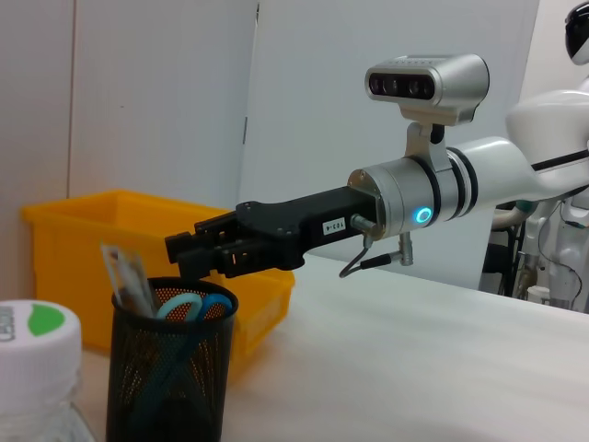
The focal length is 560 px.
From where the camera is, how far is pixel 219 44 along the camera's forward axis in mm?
773

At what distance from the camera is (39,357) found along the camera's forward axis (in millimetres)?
138

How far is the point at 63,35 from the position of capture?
0.504 m

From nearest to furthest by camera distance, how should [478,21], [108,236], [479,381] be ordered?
[108,236] < [479,381] < [478,21]

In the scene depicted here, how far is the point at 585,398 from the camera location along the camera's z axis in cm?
53.2

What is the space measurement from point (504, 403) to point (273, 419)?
215mm

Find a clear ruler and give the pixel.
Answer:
[130,271]

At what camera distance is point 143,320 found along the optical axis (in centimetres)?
33.8

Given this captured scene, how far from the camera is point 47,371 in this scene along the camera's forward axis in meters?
0.140

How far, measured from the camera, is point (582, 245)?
173.9 centimetres

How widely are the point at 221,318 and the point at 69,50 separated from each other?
312 mm

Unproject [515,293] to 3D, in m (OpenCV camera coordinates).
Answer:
(0.945, 0.292, 2.346)

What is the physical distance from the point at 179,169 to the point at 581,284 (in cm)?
151.6

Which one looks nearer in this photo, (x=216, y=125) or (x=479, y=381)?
(x=479, y=381)

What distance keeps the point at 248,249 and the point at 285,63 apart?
1.806 ft

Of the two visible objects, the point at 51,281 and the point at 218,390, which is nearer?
the point at 218,390

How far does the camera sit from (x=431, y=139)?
393 millimetres

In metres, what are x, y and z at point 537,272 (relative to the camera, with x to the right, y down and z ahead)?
(1.027, 0.203, 2.335)
